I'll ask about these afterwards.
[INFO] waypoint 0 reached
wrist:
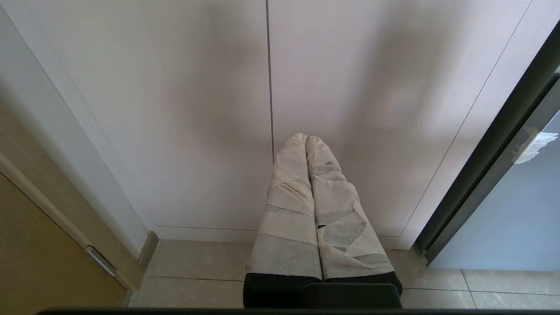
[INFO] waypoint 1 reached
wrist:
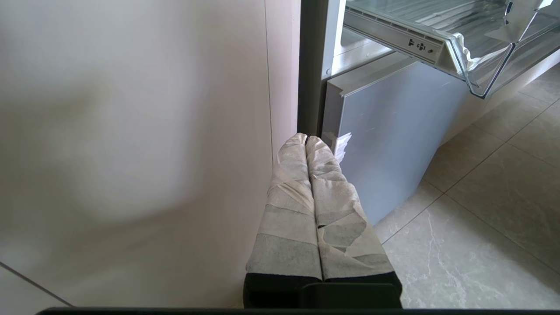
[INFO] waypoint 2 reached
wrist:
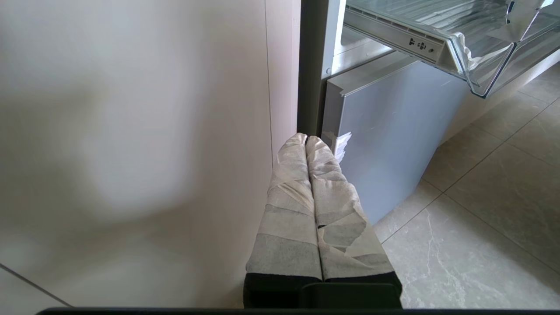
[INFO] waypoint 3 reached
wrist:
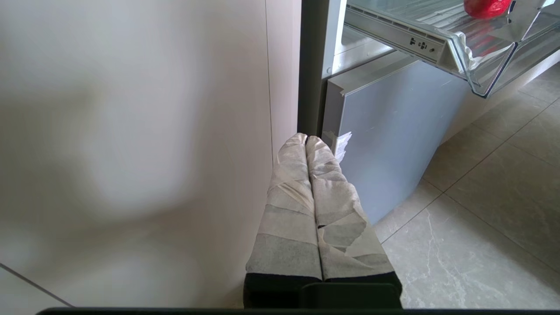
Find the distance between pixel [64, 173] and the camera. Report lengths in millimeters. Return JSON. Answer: {"result_mm": 373}
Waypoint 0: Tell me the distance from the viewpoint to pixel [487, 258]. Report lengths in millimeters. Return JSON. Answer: {"result_mm": 976}
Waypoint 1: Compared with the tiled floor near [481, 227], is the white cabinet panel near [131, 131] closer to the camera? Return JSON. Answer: {"result": true}
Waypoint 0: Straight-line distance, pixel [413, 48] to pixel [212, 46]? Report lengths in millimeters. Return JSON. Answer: {"result_mm": 385}
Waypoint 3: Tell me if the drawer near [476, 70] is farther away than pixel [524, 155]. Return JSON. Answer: {"result": false}
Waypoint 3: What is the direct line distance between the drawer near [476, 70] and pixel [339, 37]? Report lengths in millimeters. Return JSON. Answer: {"result_mm": 216}
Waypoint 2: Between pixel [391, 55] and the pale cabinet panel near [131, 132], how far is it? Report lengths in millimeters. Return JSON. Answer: {"result_mm": 510}
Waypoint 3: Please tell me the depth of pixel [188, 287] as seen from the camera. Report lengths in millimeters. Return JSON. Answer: {"result_mm": 740}
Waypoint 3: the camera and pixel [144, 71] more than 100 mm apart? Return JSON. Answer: {"result": true}
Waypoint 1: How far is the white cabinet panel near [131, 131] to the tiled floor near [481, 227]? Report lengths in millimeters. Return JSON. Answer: {"result_mm": 1314}
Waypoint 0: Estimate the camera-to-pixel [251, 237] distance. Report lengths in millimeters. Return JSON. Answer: {"result_mm": 1072}
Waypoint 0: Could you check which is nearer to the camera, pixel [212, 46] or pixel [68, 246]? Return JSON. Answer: {"result": "pixel [212, 46]"}
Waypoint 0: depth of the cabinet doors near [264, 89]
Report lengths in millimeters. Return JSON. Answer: {"result_mm": 626}
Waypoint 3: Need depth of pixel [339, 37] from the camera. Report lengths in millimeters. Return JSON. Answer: {"result_mm": 498}
